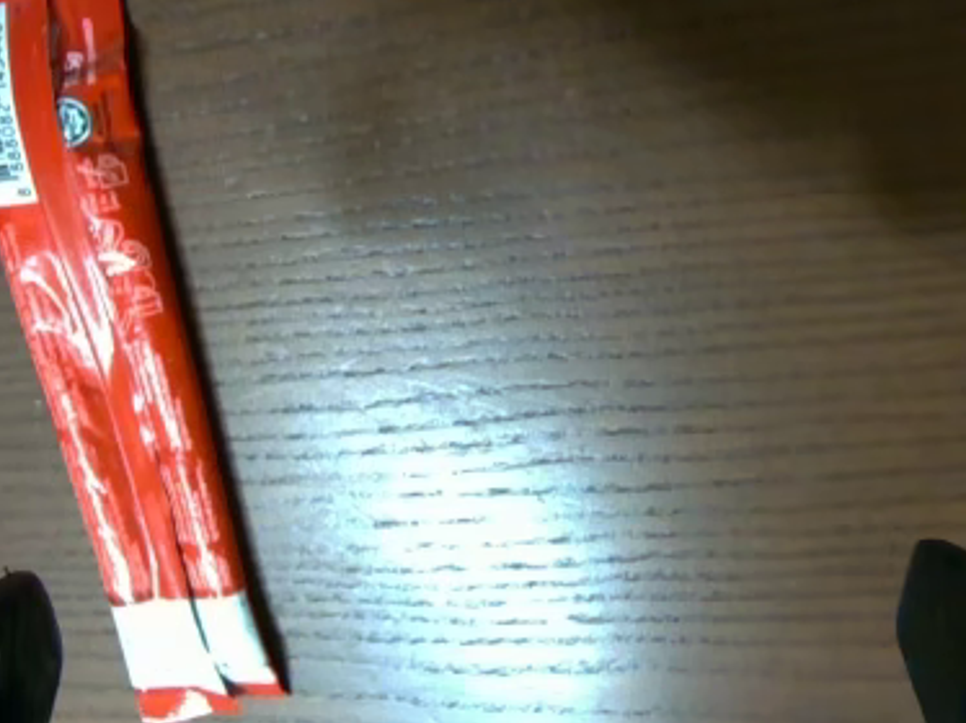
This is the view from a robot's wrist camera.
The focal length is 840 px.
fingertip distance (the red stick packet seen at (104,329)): 0.090 m
